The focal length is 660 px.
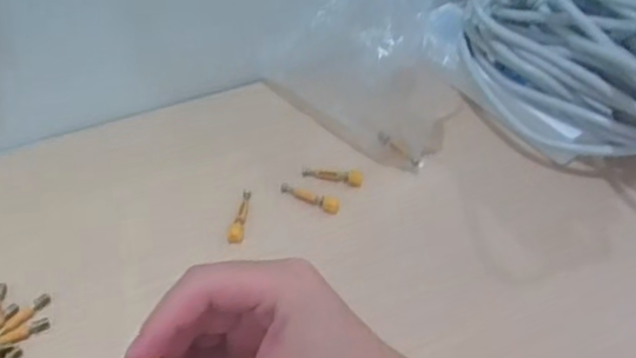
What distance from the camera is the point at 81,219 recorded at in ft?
1.491

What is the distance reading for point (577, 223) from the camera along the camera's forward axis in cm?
46.6

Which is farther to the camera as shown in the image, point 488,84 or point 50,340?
point 488,84

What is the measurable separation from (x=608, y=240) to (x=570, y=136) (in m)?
0.079

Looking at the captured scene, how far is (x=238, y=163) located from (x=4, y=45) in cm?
17.4

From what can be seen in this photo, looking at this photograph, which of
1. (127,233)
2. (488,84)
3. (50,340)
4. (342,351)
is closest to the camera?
(342,351)

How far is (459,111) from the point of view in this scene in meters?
0.534

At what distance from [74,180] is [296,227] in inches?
6.44

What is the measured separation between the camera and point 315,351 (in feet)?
0.924

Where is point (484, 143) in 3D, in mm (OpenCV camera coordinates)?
(128, -28, 512)

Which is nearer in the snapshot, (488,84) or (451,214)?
(451,214)

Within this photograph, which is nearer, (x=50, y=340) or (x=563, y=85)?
(x=50, y=340)

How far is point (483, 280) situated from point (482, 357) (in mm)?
54

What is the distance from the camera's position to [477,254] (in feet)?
1.453

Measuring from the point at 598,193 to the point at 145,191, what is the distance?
1.066ft

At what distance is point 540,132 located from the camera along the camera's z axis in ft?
1.639

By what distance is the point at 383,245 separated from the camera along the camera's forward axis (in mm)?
451

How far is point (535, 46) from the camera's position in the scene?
19.36 inches

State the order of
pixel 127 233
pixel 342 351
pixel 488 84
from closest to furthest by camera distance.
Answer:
pixel 342 351 → pixel 127 233 → pixel 488 84

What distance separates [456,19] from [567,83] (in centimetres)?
10.6

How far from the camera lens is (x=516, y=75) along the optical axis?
0.507 m

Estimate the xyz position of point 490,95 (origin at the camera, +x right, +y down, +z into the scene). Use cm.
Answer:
(13.4, -6.5, 51.7)

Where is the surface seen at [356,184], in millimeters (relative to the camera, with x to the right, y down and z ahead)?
(27, 4, 476)
